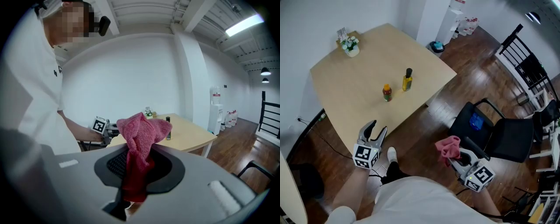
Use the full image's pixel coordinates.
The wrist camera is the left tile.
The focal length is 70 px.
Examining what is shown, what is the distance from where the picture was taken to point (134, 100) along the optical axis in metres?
1.280

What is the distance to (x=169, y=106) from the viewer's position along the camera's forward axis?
1309mm

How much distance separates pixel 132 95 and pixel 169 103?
773 mm

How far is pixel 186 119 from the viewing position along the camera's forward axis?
129.2 centimetres

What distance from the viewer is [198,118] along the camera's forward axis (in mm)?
1090

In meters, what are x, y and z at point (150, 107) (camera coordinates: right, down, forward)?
(0.190, -0.065, 1.306)

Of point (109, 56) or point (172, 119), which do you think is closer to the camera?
point (172, 119)

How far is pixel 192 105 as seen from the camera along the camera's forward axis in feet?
3.558

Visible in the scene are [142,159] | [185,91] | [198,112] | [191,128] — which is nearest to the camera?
[142,159]

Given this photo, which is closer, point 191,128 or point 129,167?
point 129,167

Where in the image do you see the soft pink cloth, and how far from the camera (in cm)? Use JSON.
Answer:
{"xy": [140, 132], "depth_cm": 9.2}

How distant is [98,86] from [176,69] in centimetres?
168.6

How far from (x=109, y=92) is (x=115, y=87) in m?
0.170

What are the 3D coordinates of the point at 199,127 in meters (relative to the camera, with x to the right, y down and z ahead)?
(0.644, 0.185, 0.569)

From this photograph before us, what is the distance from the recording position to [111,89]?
1239 mm

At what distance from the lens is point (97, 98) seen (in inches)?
49.81

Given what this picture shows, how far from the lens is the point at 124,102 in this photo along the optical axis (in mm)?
1284

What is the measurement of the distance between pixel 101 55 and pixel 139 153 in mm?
1881
